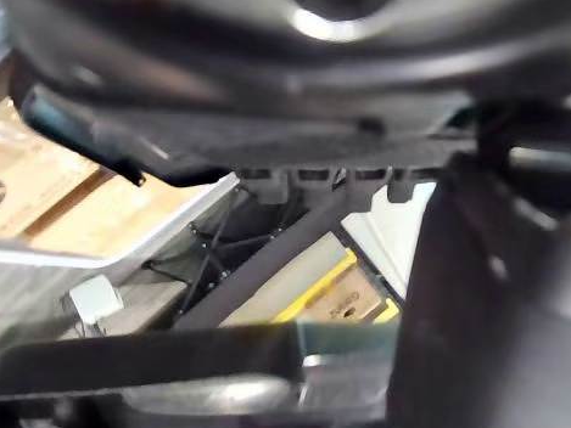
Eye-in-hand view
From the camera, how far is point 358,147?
Its depth is about 6.4 cm.
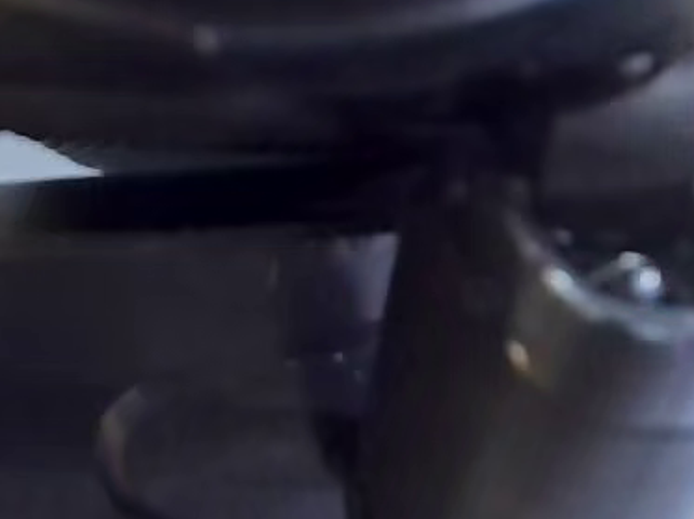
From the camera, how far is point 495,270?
Its depth is about 4.9 cm.
